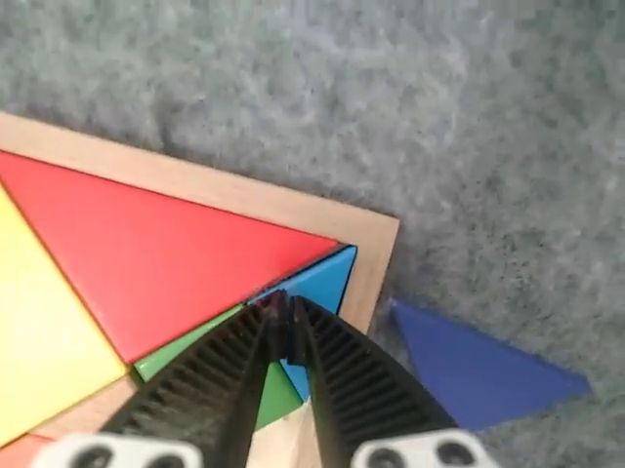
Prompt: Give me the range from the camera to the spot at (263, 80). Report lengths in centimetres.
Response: Roughly 12.3 centimetres from the viewpoint.

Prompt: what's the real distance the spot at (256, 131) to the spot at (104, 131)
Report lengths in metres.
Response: 0.043 metres

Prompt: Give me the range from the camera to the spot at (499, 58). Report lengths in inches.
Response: I'd estimate 4.8 inches.

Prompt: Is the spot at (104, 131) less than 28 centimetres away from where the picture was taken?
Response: yes

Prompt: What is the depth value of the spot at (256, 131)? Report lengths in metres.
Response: 0.125 metres or so.

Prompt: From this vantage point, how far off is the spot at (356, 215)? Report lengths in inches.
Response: 4.8 inches, roughly.

